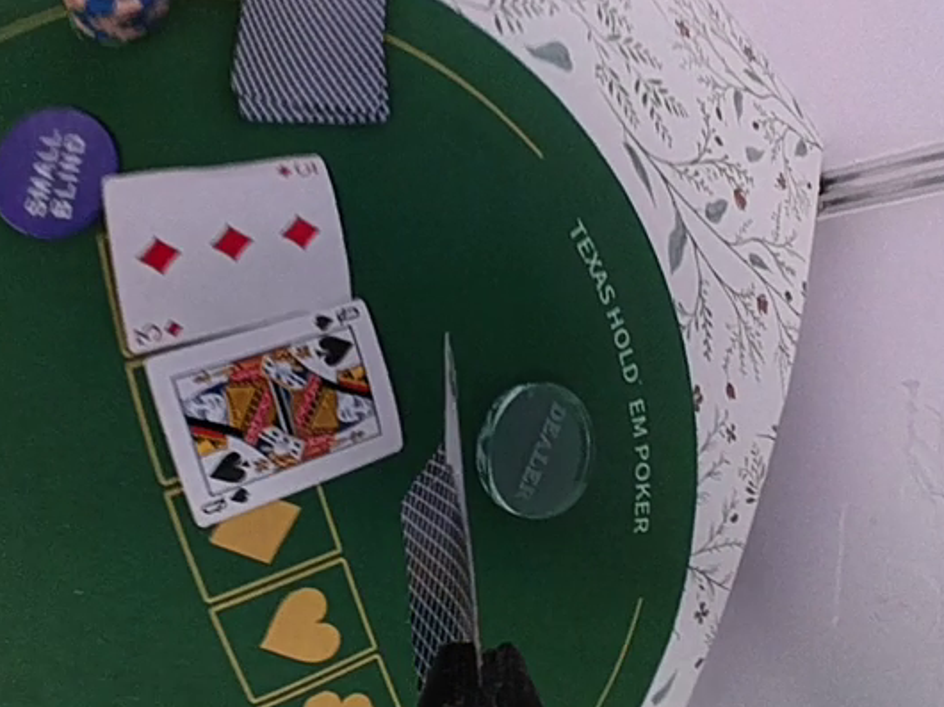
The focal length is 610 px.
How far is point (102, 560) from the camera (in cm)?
17.1
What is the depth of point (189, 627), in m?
0.184
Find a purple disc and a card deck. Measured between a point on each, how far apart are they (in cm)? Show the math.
Purple disc: at (54, 159), depth ≈ 16.4 cm
Card deck: at (276, 408), depth ≈ 20.5 cm
Offset across the image ≈ 11.1 cm
Depth offset = 20.5 − 16.4 = 4.1 cm
Distance = √(offset across the image² + depth offset²) = √(11.1² + 4.1²) = 11.8 cm
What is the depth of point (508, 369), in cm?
26.3
